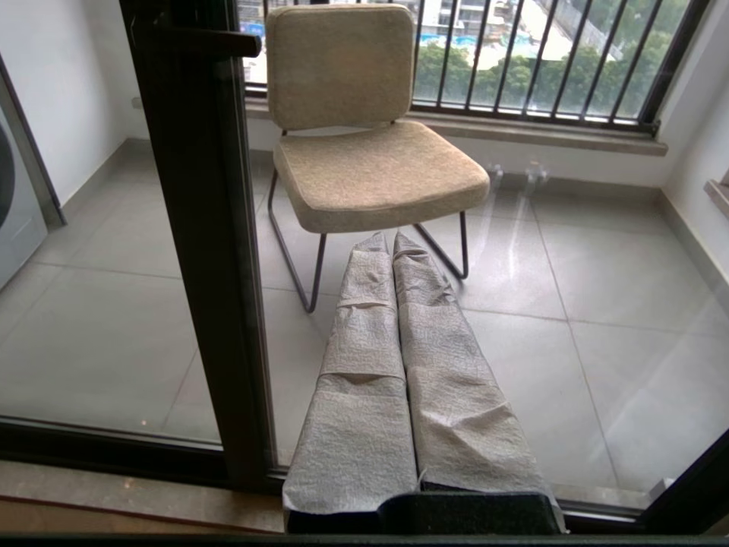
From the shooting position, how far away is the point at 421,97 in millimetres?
2178

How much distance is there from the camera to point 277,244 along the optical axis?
1787mm

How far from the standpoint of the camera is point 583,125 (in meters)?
2.184

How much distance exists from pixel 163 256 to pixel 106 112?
791 millimetres

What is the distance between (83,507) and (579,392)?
1.296 m

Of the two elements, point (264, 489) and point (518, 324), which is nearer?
point (264, 489)

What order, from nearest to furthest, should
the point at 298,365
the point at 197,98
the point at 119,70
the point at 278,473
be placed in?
1. the point at 197,98
2. the point at 278,473
3. the point at 298,365
4. the point at 119,70

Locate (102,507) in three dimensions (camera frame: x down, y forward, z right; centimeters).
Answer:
(52.1, 107.3, -58.2)

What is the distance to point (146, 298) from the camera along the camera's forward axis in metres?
1.569

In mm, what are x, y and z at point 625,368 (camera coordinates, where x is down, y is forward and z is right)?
(285, 1489, 774)

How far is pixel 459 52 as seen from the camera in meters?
2.066

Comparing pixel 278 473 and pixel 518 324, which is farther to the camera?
pixel 518 324

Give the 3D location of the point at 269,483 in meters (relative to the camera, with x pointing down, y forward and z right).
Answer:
(0.465, 1.079, -0.209)

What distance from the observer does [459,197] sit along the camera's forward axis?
147.3cm

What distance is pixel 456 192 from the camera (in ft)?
4.799

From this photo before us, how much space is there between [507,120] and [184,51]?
1926mm

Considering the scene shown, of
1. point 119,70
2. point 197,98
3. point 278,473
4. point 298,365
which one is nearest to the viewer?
point 197,98

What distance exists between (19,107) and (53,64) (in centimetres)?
25.0

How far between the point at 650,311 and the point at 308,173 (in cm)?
120.4

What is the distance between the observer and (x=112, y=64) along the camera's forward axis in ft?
6.545

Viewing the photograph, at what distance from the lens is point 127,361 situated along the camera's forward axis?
1.407 meters

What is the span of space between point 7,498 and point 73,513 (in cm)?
15.9

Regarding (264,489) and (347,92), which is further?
(347,92)
